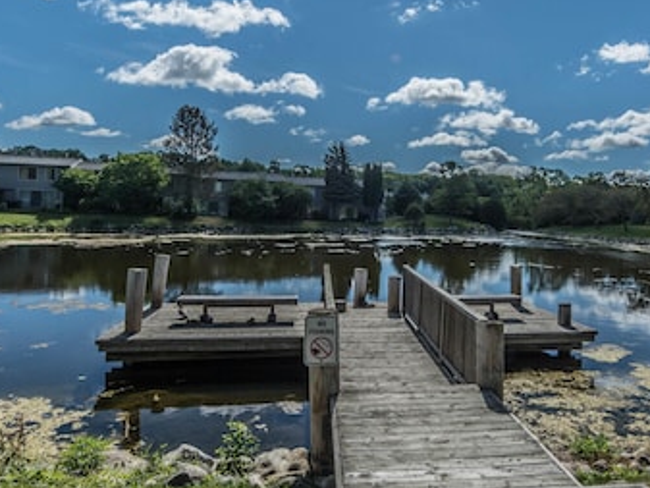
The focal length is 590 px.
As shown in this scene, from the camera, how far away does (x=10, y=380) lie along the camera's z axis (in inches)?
451

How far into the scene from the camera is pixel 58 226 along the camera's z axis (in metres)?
53.1

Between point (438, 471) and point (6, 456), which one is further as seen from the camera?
point (6, 456)

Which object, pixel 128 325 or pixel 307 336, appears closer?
pixel 307 336

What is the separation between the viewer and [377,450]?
565cm

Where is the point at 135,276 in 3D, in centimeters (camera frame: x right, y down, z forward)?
(-366, 62, 1211)

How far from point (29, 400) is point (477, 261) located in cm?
2871

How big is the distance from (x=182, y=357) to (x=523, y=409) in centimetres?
652

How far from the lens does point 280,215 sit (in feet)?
217

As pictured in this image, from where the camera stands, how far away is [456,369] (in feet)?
27.6

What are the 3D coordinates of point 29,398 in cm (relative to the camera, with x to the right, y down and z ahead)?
(-481, 252, 1051)

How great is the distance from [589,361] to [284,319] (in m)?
6.83

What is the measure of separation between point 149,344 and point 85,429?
9.04ft

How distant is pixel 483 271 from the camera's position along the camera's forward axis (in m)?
30.2

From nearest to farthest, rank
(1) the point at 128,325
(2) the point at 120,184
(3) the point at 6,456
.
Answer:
(3) the point at 6,456 < (1) the point at 128,325 < (2) the point at 120,184

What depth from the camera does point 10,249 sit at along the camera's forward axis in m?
36.6

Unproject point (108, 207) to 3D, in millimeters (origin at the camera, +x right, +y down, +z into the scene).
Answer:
(-21087, -3769, 60768)

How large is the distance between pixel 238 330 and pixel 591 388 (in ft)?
23.1

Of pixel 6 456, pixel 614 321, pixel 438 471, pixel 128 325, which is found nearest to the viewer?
pixel 438 471

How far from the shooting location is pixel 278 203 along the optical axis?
216ft

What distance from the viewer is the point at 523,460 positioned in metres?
5.26

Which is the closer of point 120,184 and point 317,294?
point 317,294

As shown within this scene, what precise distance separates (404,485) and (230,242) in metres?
43.8
